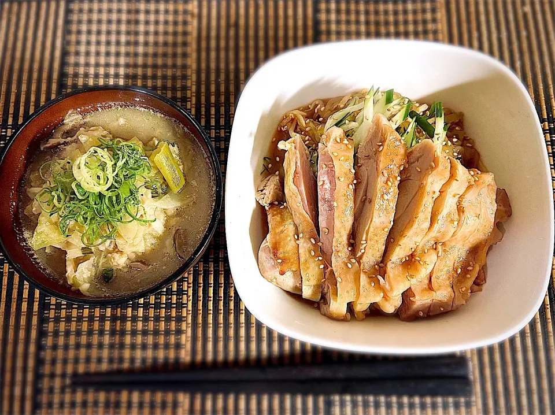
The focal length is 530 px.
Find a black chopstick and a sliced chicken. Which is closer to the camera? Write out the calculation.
Black chopstick: at (303, 379), depth ≈ 31.4 cm
Sliced chicken: at (376, 204), depth ≈ 25.9 cm
Comparison: 25.9 < 31.4
Closer to the camera: sliced chicken
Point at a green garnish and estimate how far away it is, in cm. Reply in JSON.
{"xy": [99, 190], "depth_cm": 27.4}
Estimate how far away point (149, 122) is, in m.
0.30
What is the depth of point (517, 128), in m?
0.28
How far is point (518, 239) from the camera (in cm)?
27.6
